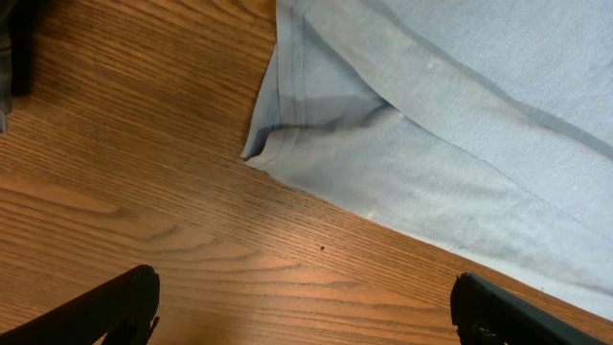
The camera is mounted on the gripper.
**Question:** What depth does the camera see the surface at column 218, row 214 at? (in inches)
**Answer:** 8.6 inches

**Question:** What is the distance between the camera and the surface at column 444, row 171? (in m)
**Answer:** 0.203 meters

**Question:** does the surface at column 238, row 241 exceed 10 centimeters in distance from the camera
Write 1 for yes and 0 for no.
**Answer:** 1

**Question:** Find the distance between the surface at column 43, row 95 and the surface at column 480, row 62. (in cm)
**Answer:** 26.2 centimeters

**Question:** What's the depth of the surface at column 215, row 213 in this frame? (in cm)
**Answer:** 21.8 centimeters

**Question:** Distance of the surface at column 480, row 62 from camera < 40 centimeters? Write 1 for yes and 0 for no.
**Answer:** 1

